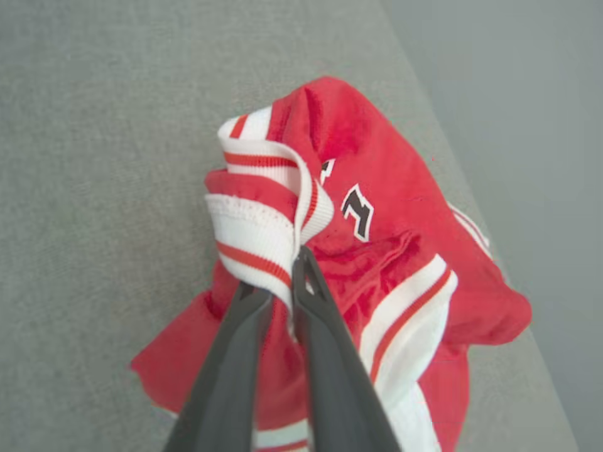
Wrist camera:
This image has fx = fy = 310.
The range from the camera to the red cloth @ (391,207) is 147 millimeters.
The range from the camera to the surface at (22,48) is 167 millimeters.
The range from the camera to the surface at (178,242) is 178 millimeters.
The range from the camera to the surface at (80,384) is 146 millimeters.
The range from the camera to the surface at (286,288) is 83 millimeters.
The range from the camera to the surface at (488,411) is 258 millimeters.
